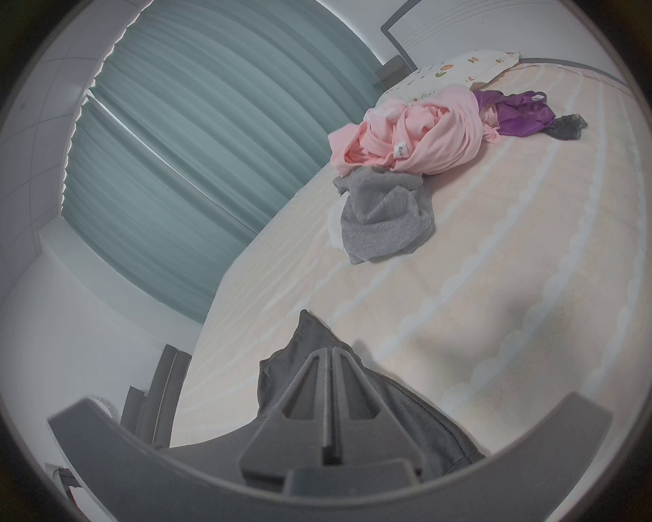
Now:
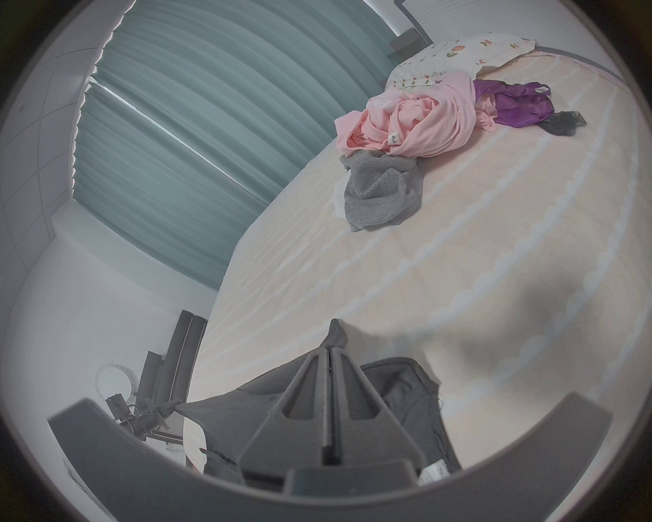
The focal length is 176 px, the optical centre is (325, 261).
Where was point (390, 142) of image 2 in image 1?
[396, 154]
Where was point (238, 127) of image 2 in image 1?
[227, 156]
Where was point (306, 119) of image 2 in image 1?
[295, 149]
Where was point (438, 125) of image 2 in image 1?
[450, 134]
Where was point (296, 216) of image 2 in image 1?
[285, 248]
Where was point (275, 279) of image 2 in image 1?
[261, 320]
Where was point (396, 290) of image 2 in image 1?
[422, 340]
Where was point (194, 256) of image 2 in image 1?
[180, 287]
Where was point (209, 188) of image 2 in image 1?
[197, 217]
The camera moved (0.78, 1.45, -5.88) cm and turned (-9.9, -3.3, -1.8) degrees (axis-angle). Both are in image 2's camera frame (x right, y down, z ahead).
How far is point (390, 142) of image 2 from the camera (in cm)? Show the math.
In image 1: (396, 154)
Lens distortion: too large to triangulate
Depth by eye ≈ 21.3 cm
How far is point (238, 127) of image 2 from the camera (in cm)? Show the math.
In image 1: (227, 156)
Lens distortion: too large to triangulate
Depth by eye ≈ 102.0 cm
